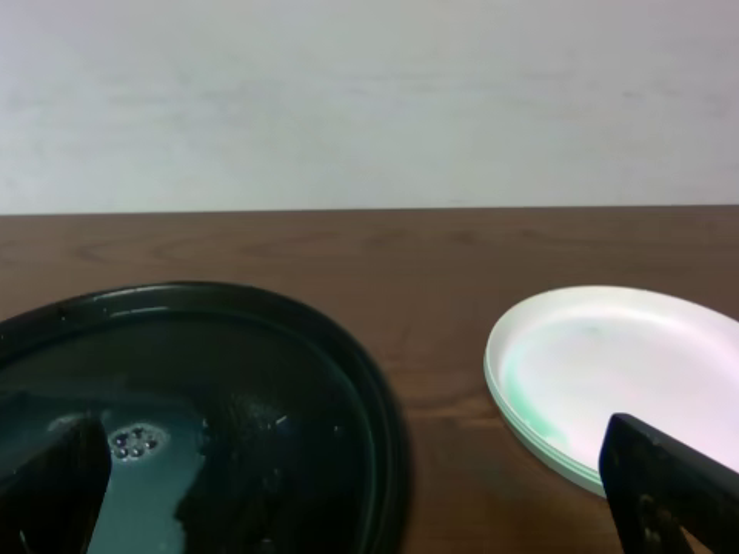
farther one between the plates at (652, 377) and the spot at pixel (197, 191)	the spot at pixel (197, 191)
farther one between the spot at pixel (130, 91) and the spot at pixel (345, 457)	the spot at pixel (130, 91)
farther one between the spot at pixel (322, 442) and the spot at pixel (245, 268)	the spot at pixel (245, 268)
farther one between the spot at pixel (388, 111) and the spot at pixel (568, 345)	the spot at pixel (388, 111)
